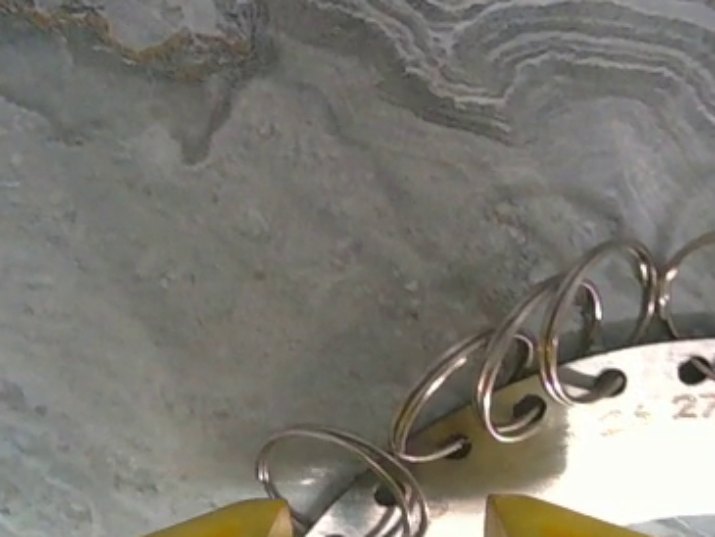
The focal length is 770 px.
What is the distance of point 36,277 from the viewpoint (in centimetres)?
10.3

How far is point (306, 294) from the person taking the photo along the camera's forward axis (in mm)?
104

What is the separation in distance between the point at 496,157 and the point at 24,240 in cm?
6.3

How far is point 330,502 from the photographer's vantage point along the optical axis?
0.368ft

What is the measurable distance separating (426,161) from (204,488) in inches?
2.21

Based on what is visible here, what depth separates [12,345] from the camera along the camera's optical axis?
105 millimetres

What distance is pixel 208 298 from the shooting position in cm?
10.4

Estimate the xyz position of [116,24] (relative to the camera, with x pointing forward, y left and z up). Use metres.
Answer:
(0.095, 0.030, 0.030)

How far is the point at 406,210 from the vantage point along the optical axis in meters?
0.101

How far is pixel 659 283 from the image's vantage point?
0.104 m

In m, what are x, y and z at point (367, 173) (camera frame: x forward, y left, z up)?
(0.100, -0.001, 0.012)

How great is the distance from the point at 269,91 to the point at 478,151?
0.092 ft

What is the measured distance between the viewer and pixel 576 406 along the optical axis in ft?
0.355

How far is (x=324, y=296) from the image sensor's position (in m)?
0.104

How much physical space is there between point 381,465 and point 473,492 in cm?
1.4

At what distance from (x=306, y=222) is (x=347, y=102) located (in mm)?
16

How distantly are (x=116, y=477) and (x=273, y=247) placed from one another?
4.1cm

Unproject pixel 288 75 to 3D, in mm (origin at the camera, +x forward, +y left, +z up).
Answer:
(96, 9, 24)
